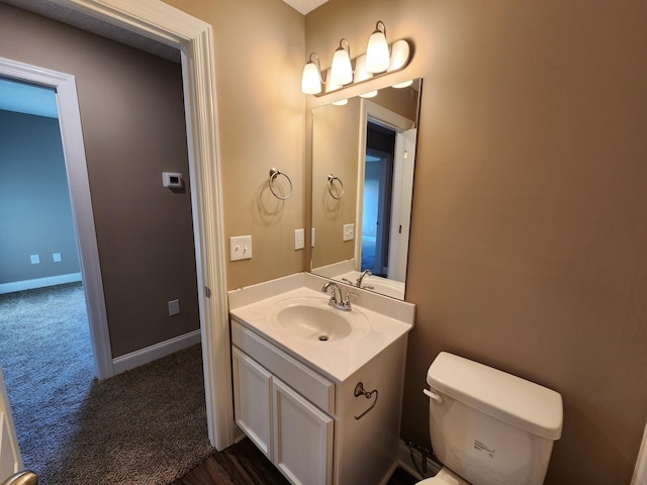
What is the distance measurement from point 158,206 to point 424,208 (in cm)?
201

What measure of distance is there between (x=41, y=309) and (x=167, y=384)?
8.19 ft

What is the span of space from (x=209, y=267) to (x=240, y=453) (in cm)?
106

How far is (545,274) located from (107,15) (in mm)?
1802

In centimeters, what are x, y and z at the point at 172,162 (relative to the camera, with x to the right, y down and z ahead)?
(-122, -65, 221)

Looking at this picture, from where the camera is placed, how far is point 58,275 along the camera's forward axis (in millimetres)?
4148

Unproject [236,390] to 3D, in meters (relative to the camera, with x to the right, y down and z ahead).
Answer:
(-0.48, 0.81, 1.51)

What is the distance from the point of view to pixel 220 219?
4.36ft

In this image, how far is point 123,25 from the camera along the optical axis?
3.38ft

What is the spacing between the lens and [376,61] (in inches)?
46.4

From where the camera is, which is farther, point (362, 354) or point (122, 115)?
point (122, 115)

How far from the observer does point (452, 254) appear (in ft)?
3.84

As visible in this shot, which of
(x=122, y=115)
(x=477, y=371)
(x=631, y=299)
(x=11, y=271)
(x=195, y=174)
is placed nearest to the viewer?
(x=631, y=299)

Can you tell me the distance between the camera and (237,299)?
1459 mm

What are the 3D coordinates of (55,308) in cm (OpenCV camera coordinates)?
(-319, 79, 326)

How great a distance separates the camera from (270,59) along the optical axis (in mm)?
1424

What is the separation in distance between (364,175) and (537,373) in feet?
3.74

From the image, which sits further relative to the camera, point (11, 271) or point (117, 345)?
point (11, 271)

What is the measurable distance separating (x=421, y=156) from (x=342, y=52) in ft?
2.08

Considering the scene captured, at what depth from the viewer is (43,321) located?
292 centimetres

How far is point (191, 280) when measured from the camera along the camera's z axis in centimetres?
243

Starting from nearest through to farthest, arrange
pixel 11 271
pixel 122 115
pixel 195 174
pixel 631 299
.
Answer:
pixel 631 299 < pixel 195 174 < pixel 122 115 < pixel 11 271

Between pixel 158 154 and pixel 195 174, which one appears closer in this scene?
pixel 195 174
